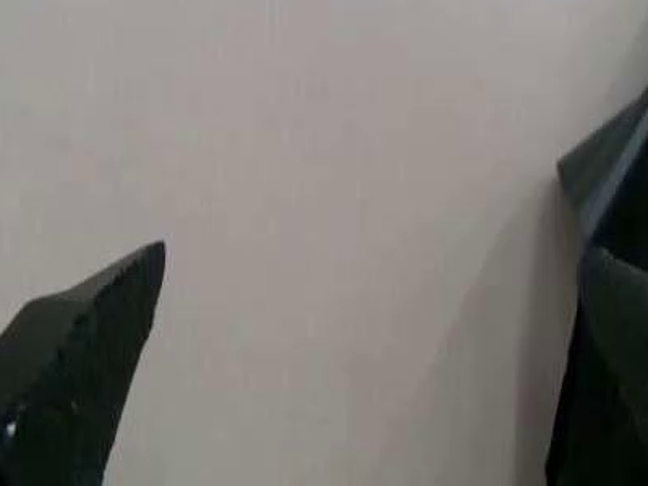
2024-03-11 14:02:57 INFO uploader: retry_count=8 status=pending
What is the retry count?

The retry count is 8.

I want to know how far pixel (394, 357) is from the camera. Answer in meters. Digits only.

0.407

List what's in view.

Pale plain surface, dark gripper fingers, soft shadow

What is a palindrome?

A palindrome is a word or phrase that reads the same forwards and backwards.

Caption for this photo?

Dark shapes against a pale surface

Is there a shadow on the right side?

Yes, a soft one.

